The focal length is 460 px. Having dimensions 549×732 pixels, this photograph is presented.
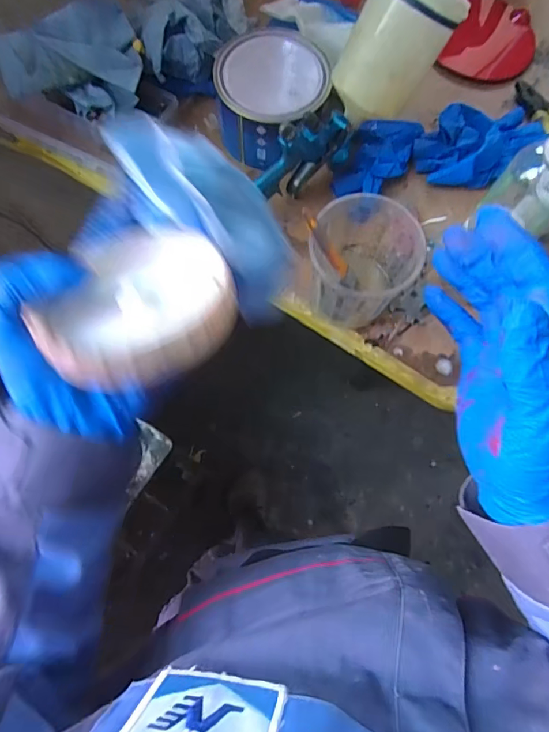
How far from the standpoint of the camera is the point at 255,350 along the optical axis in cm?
123.3

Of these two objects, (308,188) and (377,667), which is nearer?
(377,667)

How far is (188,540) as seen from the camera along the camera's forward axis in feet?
3.884

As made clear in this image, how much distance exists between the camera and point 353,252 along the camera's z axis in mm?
536

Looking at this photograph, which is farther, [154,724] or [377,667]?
[377,667]

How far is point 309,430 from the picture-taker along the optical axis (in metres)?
1.306

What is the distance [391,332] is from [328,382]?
0.776 metres

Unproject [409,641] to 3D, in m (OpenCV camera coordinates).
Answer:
(0.076, 0.154, 0.255)

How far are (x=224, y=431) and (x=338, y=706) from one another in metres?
1.021

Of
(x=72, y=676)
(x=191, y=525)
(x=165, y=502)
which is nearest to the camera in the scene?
(x=72, y=676)

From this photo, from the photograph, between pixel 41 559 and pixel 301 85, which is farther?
pixel 301 85

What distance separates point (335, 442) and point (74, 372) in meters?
1.121

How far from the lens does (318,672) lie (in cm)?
23.9

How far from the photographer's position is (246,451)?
122.9 centimetres

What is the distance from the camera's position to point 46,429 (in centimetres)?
24.9

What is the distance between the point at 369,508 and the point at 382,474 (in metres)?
0.103

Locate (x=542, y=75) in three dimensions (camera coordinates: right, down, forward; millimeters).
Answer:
(375, -407, 640)

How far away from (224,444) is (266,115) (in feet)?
2.875

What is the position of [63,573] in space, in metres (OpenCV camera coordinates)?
(-0.122, 0.120, 0.264)

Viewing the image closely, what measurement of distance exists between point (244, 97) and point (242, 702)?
0.541m

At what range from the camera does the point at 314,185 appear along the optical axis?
1.925 feet

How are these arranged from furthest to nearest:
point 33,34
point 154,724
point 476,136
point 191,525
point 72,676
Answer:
1. point 191,525
2. point 476,136
3. point 33,34
4. point 72,676
5. point 154,724

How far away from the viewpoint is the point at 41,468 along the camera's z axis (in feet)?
0.826
